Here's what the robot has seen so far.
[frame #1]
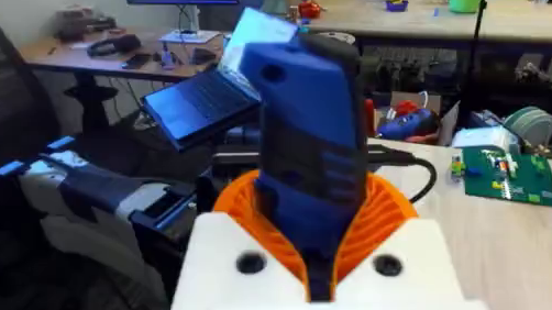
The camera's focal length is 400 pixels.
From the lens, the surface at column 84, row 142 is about one hundred eighty-seven centimetres away.
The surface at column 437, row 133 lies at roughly one hundred three centimetres from the camera.
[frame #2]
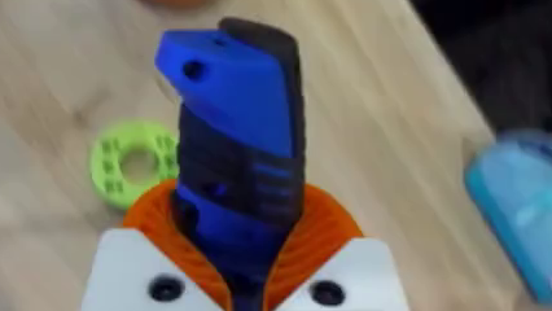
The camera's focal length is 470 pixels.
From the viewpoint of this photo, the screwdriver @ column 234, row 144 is fifteen centimetres away.
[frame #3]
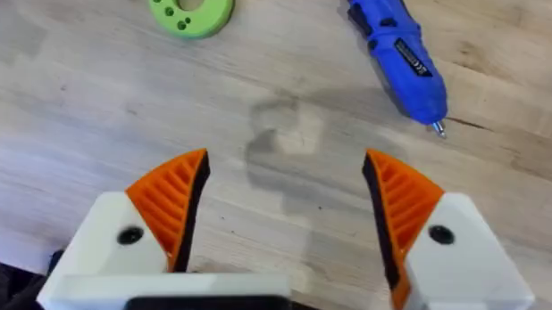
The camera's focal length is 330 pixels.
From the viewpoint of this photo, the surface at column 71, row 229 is forty-one centimetres away.
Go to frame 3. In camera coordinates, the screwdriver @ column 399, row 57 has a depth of thirty-three centimetres.
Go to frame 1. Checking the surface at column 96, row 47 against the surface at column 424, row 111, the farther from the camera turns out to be the surface at column 96, row 47.
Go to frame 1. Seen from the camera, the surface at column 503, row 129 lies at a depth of eighty-five centimetres.
